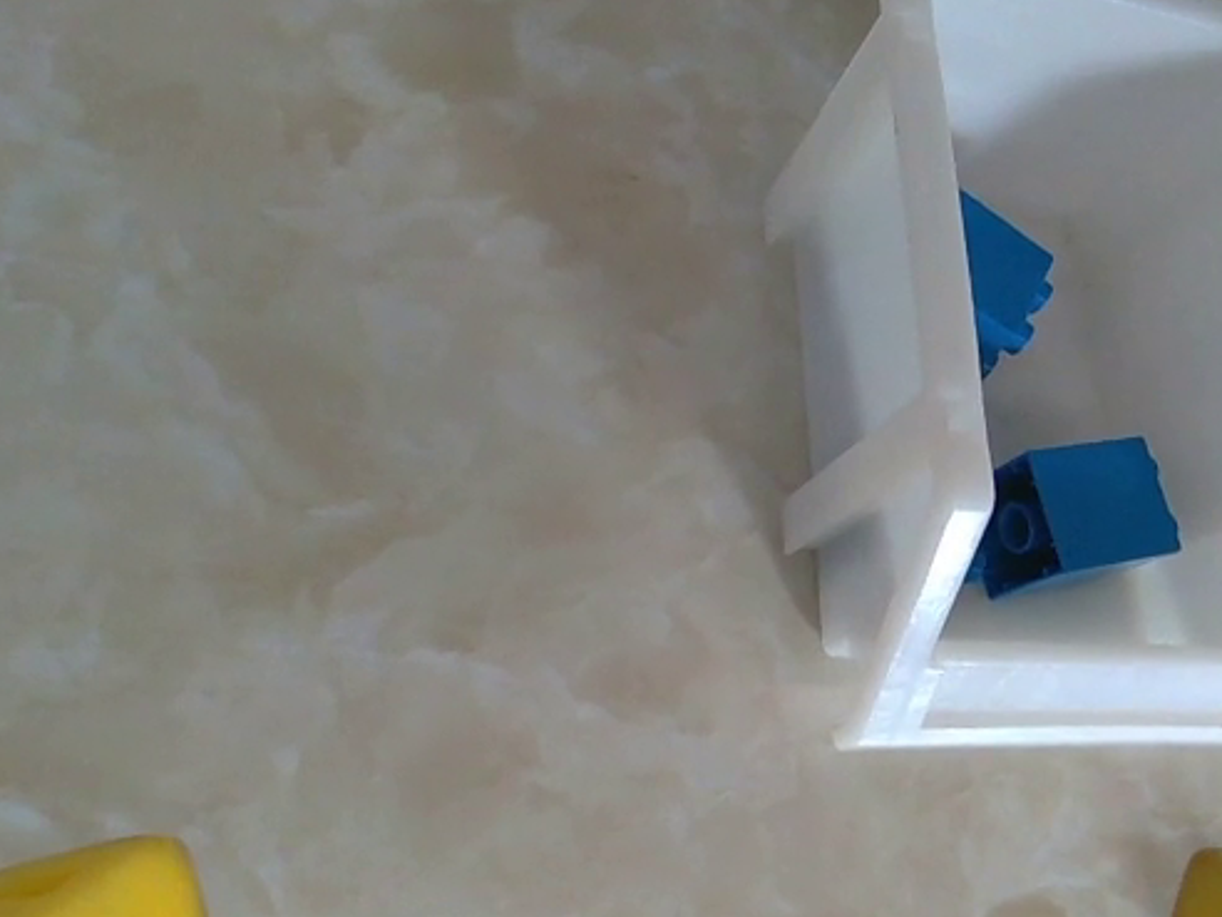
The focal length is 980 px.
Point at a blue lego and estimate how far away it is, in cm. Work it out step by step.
Position in the image: (1079, 510)
Edges: (1046, 450), (1078, 575)
Size in the image = √((1078 − 1046)² + (575 − 450)²) = 129 px
True size ≈ 3.2 cm
Distance from the camera = focal length × true size ÷ size in the image = 980 × 3.2 ÷ 129 = 24.3 cm
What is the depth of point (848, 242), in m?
0.24
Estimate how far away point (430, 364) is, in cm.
23.7
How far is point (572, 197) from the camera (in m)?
0.26
